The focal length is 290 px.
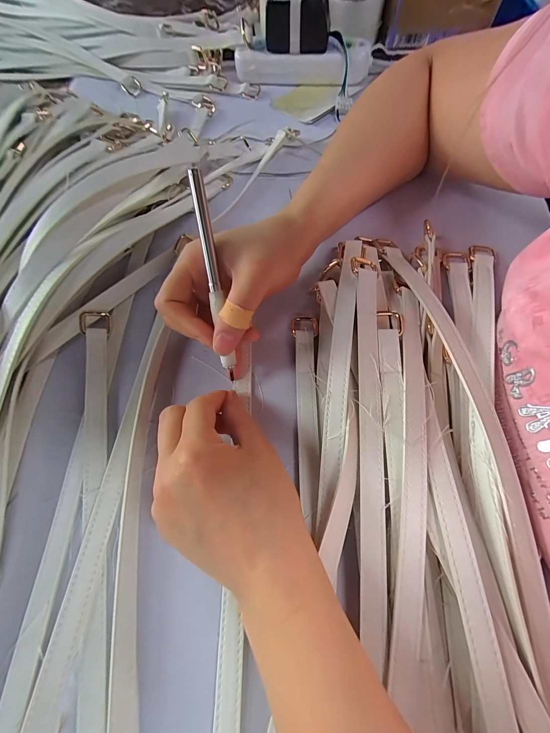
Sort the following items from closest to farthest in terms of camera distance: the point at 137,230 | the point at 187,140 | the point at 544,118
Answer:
the point at 544,118 → the point at 137,230 → the point at 187,140

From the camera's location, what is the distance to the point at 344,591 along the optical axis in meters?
0.170

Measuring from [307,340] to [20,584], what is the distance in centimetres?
25.9

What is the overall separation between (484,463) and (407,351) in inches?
3.43

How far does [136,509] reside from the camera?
0.689ft

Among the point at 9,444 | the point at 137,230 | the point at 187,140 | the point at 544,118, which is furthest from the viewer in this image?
the point at 187,140

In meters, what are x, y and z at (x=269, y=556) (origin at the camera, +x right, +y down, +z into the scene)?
(-0.003, 0.093, 0.144)

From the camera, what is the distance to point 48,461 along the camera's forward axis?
0.221 metres

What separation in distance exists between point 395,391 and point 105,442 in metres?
0.216

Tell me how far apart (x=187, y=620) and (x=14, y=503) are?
0.483ft

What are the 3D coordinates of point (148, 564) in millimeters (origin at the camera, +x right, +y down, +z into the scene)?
(-87, 137, 203)

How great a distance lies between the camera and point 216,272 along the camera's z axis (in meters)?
0.198

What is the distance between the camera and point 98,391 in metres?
0.234

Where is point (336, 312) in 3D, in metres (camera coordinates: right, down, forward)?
(0.049, -0.043, 0.230)

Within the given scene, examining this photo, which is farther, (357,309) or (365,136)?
(365,136)

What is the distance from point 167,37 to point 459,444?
616 mm

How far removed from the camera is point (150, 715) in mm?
169

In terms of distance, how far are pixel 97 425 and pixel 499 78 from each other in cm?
37.5

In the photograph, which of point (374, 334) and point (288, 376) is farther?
point (288, 376)

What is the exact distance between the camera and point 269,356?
0.826 ft

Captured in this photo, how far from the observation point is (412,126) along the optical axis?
25.8 centimetres

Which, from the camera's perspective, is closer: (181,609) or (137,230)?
(181,609)

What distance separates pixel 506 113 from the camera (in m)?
0.197
